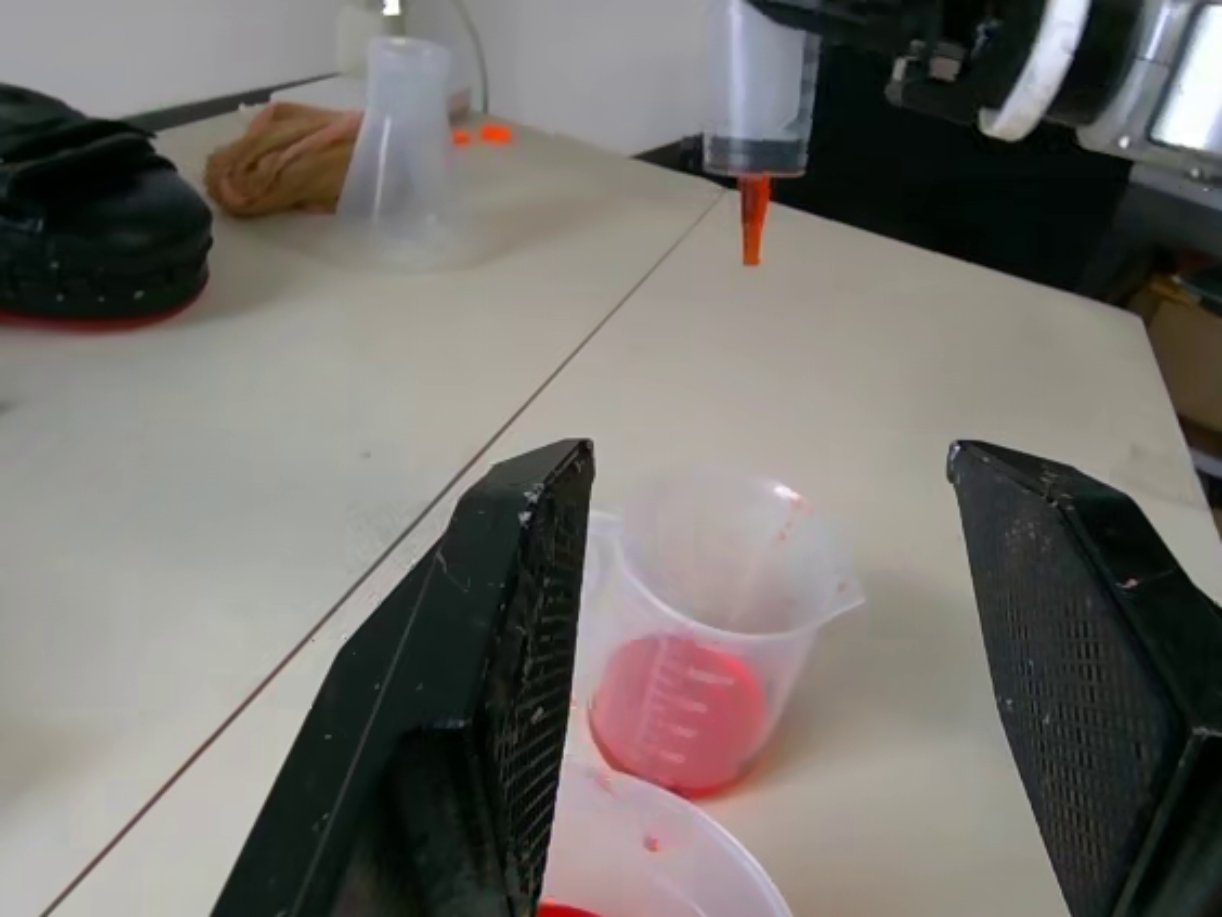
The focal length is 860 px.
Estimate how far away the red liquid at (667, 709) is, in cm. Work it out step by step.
Real size ≈ 5.6 cm
Endpoints: (601, 683), (757, 746)
Size in pixels = √((757 − 601)² + (746 − 683)²) = 168 px
Distance from the camera = focal length × real size ÷ size in pixels = 860 × 5.6 ÷ 168 = 28.7 cm
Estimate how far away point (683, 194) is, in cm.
77.3
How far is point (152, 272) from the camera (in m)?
0.421
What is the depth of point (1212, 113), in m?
0.249
